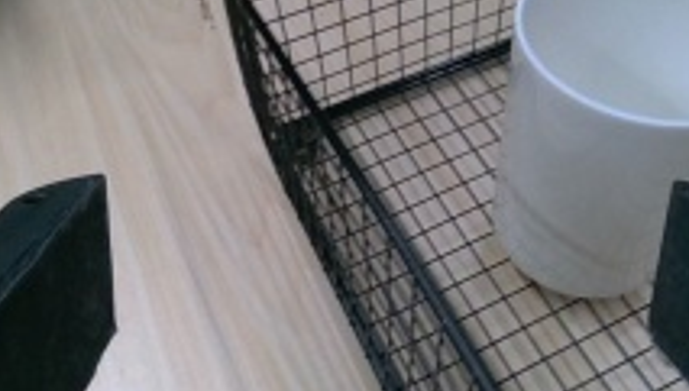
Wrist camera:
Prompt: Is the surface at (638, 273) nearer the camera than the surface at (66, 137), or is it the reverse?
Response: surface at (638, 273)

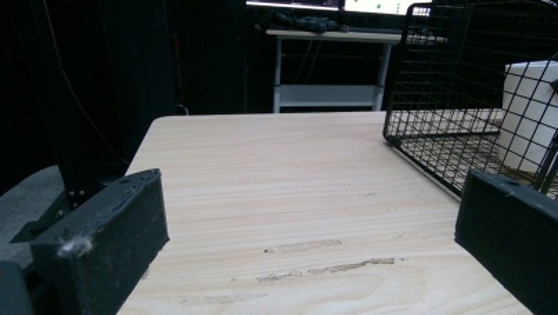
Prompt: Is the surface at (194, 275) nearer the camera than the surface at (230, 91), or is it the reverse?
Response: surface at (194, 275)

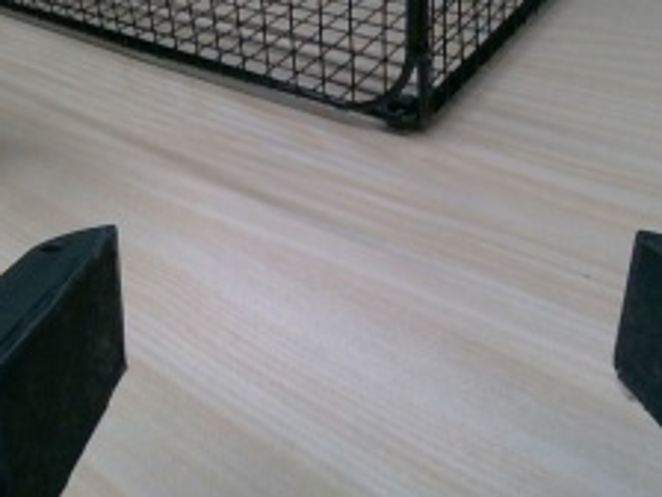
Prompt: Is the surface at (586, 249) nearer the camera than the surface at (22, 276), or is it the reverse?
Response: surface at (22, 276)

